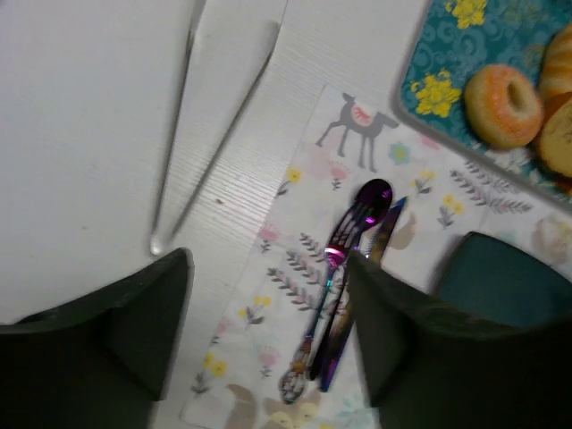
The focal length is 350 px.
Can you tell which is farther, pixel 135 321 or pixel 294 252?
pixel 294 252

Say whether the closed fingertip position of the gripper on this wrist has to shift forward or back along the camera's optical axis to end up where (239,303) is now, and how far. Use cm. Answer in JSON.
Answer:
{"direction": "forward", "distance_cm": 17.9}

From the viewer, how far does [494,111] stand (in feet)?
1.24

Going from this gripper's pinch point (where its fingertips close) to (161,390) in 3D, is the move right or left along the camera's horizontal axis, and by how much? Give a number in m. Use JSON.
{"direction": "left", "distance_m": 0.036}

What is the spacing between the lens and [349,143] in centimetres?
37.2

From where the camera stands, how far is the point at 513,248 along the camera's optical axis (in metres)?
0.38

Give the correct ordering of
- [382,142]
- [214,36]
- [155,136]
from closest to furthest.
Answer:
[155,136], [214,36], [382,142]

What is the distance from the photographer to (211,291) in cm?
32.4

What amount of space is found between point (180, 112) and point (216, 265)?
0.494ft

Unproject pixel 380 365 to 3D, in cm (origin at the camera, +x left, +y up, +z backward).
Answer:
(-2.9, -4.2, -10.0)

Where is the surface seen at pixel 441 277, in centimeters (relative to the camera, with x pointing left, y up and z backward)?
(-17.0, -6.3, -36.7)

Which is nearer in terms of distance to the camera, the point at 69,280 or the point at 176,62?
the point at 69,280

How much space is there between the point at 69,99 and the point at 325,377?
353 mm

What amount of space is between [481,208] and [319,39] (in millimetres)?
263

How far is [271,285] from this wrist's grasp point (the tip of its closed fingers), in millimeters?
193

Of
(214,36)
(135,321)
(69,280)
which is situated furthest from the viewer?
(214,36)

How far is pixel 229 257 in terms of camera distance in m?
0.33

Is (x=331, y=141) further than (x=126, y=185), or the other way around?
(x=331, y=141)

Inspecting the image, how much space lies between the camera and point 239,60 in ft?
1.17

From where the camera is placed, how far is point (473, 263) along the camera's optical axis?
0.37 meters

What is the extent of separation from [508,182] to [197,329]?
15.25 inches

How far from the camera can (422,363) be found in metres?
0.07

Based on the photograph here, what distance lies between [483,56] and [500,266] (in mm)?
253

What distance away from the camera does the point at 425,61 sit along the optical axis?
40.2 centimetres

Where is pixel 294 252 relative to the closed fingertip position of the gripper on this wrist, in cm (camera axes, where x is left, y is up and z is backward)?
(-2.0, -1.7, -19.6)

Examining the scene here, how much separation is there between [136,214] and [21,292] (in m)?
0.11

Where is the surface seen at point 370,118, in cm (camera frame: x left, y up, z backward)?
(-9.9, 10.8, -38.0)
